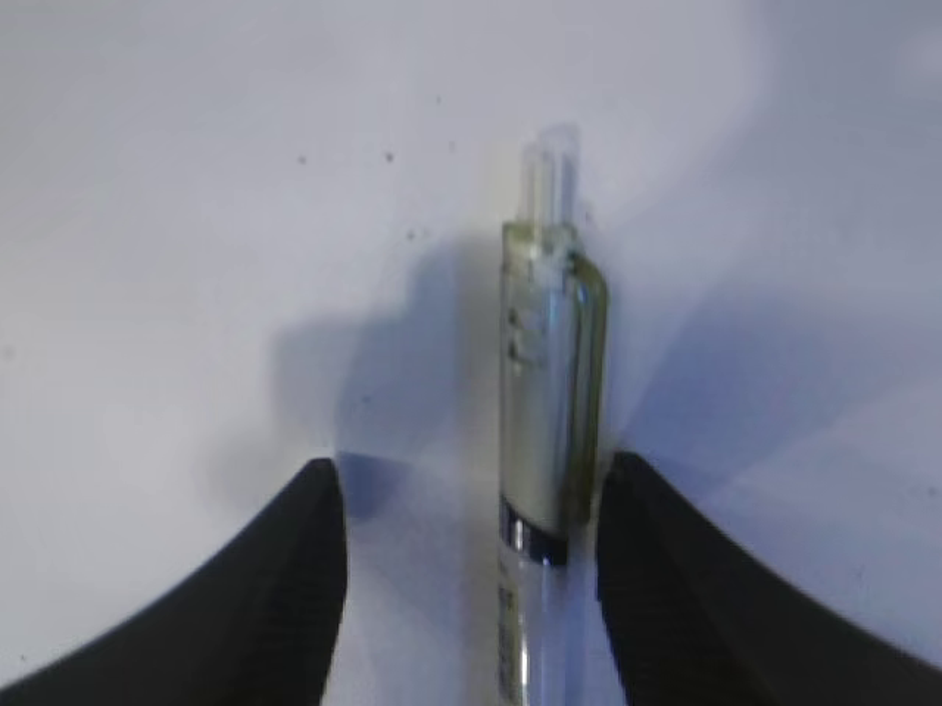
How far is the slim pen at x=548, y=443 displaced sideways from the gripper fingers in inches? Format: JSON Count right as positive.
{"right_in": 0.5}
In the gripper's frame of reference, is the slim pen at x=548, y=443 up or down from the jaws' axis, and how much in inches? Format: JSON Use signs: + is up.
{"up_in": 0.4}
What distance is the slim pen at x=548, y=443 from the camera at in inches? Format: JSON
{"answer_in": 4.3}
